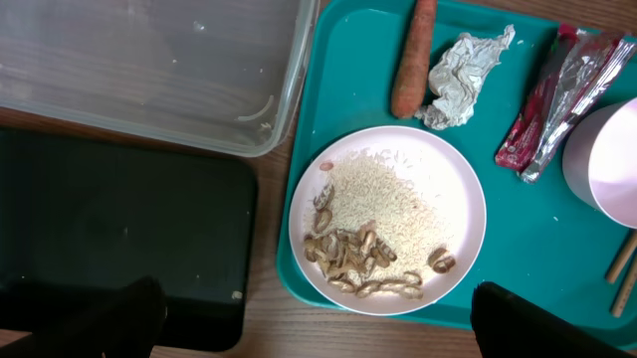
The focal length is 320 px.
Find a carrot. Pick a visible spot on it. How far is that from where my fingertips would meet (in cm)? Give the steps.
Where the fingertips would meet: at (316, 294), depth ≈ 9.5 cm
Carrot: at (410, 84), depth ≈ 27.4 cm
Ahead = object depth - fingertip depth = 27.4 - 9.5 = 17.9 cm
Right of the fingertips ≈ 7.8 cm
Down from the fingertips ≈ -11.5 cm
Distance = sqrt(ahead^2 + right^2 + down^2) = sqrt(17.9^2 + 7.8^2 + (-11.5)^2) = 22.7 cm
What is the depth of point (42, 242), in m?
0.318
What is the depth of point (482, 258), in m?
0.334
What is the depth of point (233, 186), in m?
0.313
